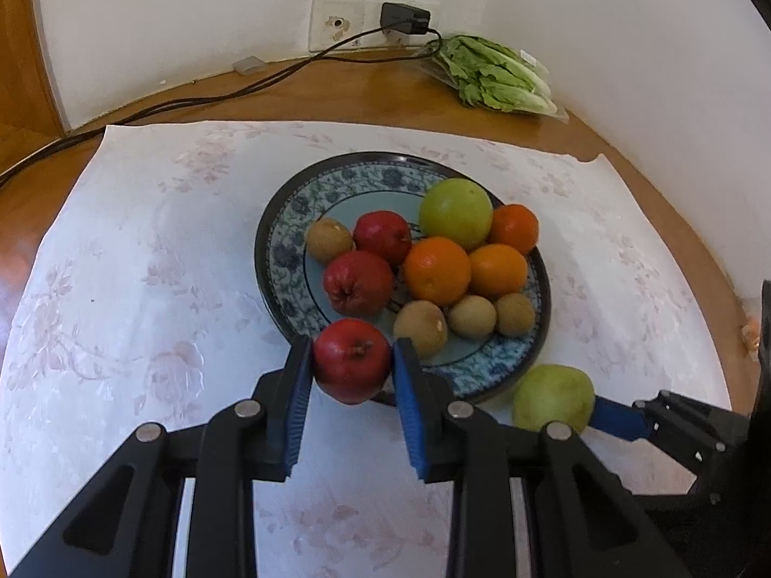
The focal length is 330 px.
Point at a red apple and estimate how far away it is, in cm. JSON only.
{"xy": [352, 359], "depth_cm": 10.6}
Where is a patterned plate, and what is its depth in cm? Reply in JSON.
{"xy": [282, 259], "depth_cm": 17.2}
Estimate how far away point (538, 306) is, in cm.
17.3
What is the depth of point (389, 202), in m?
0.22
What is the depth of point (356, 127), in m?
0.29
